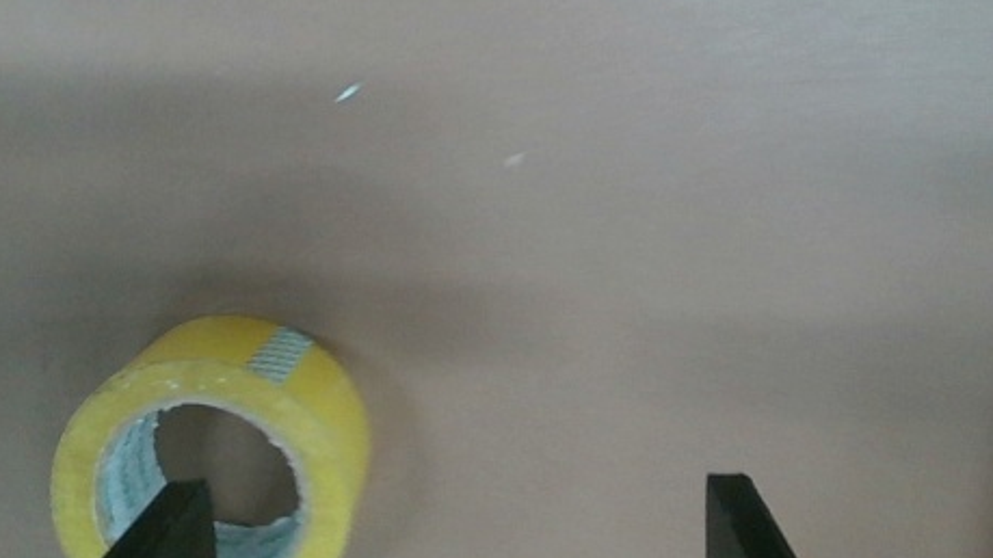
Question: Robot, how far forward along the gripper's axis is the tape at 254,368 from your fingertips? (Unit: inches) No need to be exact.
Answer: 5

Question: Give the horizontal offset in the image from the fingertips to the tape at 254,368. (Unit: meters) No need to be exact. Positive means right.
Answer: -0.08

